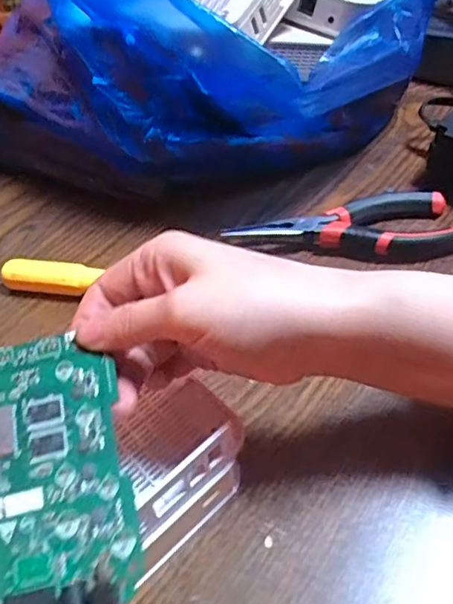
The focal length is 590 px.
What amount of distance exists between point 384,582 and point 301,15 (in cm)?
38.8

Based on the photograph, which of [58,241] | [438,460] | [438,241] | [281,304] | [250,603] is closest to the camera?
[281,304]

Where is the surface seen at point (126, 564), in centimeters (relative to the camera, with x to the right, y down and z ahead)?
(-3.6, 9.5, 22.8)

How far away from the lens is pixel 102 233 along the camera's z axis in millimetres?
432

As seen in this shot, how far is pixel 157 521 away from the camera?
26.6 centimetres

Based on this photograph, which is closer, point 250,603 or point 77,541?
point 77,541

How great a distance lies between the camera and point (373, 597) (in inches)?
10.77

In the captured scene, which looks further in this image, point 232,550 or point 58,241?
point 58,241

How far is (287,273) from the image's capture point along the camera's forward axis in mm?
244

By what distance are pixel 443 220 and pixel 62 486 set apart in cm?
30.7

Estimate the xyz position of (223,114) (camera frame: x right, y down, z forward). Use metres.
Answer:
(-0.002, -0.129, 0.396)

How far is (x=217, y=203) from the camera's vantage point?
43.6cm

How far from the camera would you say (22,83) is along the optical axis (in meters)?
0.449

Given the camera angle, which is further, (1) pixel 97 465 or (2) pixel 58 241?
(2) pixel 58 241

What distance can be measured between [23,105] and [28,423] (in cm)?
28.4

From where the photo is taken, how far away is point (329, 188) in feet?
1.479

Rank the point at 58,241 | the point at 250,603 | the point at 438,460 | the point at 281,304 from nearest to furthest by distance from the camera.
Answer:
1. the point at 281,304
2. the point at 250,603
3. the point at 438,460
4. the point at 58,241

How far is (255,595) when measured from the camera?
0.277m

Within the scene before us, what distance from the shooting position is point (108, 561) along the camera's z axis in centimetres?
22.8

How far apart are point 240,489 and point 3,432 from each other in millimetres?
121

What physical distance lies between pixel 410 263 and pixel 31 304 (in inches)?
9.98

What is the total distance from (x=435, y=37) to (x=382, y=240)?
23.8 centimetres

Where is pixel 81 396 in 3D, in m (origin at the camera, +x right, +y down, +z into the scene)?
(-0.060, 0.038, 0.252)
